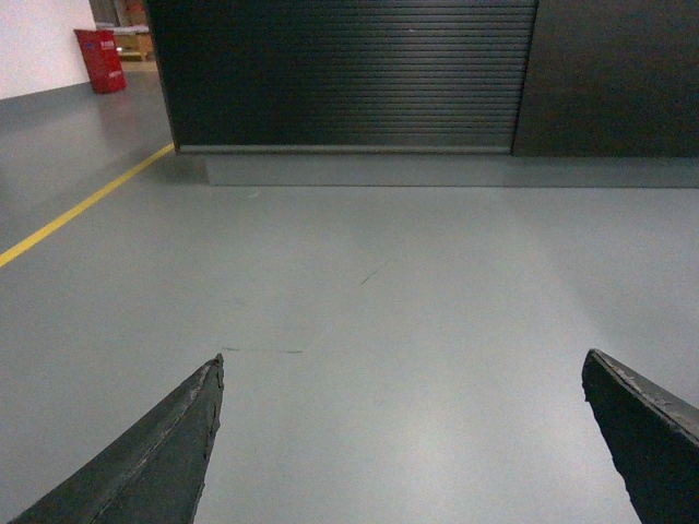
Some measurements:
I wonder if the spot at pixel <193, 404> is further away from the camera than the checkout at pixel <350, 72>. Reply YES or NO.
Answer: NO
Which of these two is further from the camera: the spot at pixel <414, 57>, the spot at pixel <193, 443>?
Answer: the spot at pixel <414, 57>
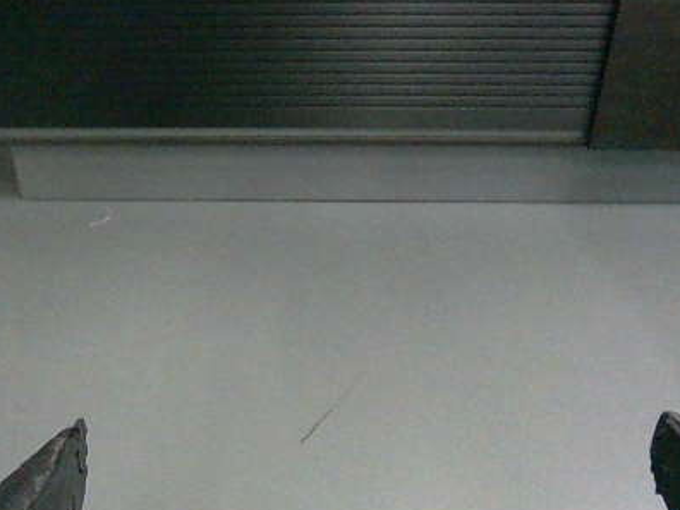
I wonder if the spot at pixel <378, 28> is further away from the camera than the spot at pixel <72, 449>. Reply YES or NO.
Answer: YES
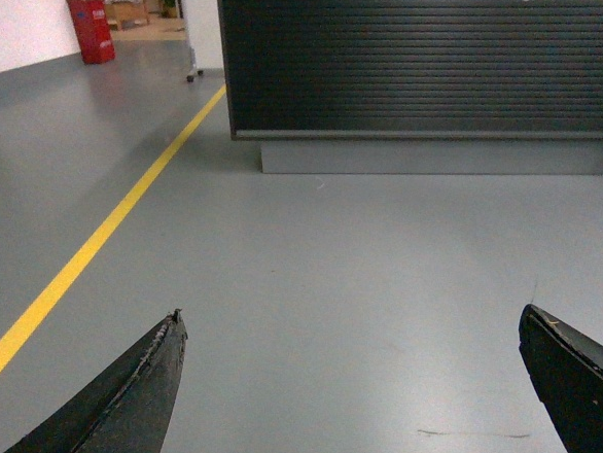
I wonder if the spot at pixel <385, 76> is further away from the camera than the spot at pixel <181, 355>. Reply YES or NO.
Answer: YES
